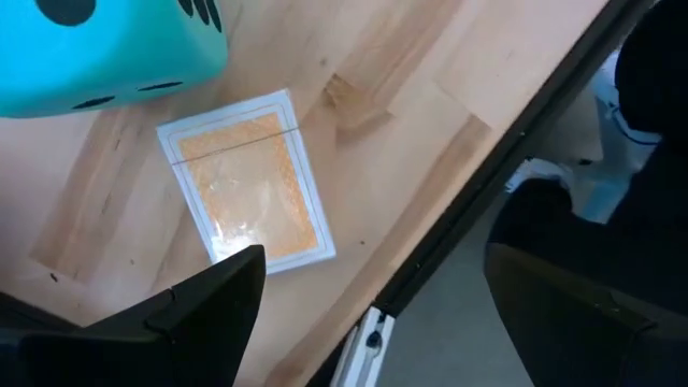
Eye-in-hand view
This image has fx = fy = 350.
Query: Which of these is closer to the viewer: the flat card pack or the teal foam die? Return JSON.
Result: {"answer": "teal foam die"}
